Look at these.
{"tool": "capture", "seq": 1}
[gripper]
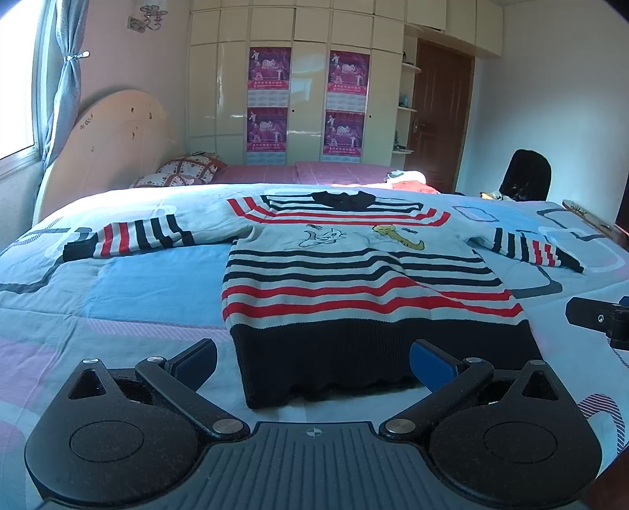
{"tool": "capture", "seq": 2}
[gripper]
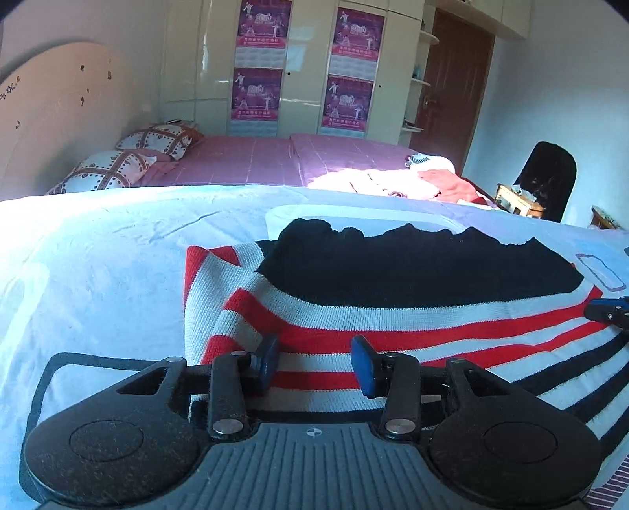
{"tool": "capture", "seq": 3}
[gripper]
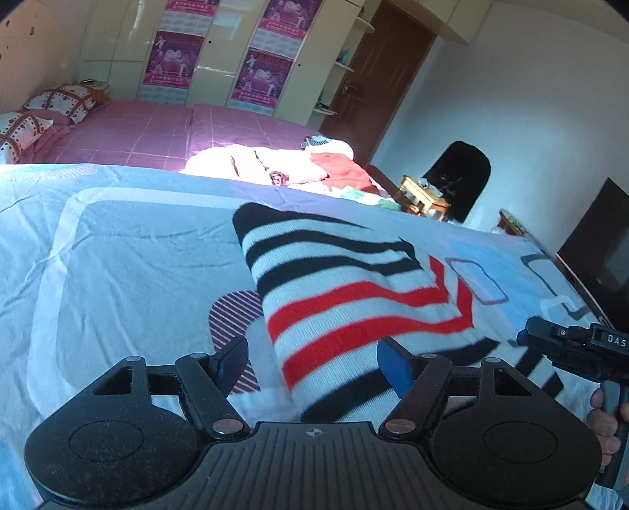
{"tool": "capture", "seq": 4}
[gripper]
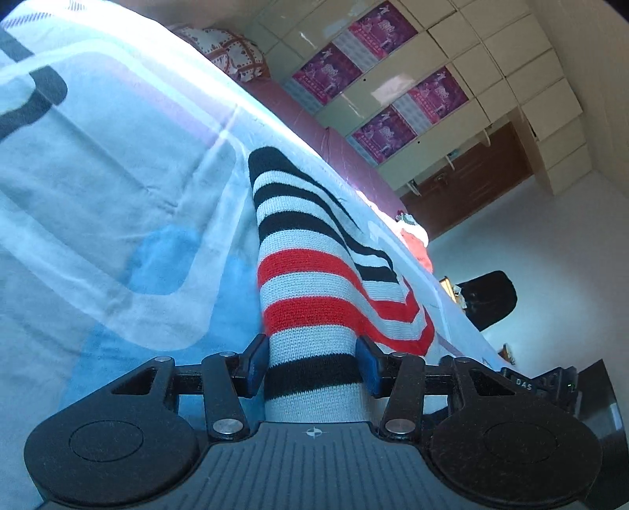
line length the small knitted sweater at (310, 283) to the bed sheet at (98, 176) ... 0.5 ft
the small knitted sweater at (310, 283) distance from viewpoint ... 0.6 ft
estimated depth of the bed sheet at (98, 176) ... 0.5 ft
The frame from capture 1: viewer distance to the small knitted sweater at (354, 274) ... 1.4 ft
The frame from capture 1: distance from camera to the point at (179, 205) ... 2.0 ft
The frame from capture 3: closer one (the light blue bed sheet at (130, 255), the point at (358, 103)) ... the light blue bed sheet at (130, 255)
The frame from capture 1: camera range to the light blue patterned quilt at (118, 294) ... 1.1 ft
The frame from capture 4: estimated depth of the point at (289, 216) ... 0.7 ft
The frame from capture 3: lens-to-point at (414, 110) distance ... 9.7 ft
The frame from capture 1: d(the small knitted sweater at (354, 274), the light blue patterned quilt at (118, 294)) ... 1.1 ft
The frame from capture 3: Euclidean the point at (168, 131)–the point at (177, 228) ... 4.0 ft
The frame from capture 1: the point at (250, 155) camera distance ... 8.9 ft
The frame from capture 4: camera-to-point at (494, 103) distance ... 6.6 ft
